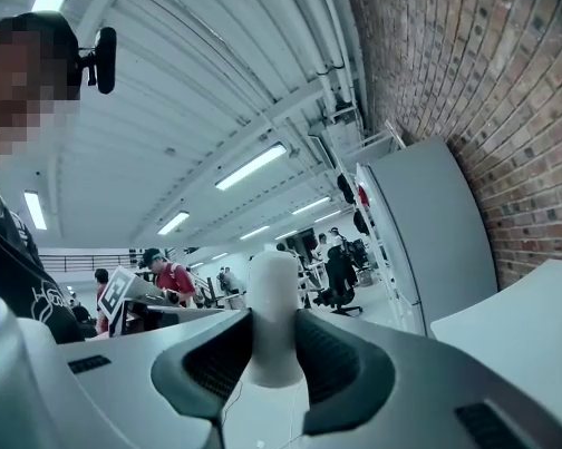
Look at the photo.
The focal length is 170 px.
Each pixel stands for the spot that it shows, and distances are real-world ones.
Can you measure the spot at 356,308 to the spot at 368,320?
Approx. 0.40 m
Tell me by how much the spot at 356,308 is farther from the camera than the spot at 264,342.
Approx. 2.37 m
Based on this photo, what's the distance between the spot at 168,184 and the spot at 162,132?
Approx. 1.13 m
Please report the distance between the lens and the spot at 137,165.
Approx. 1.89 m
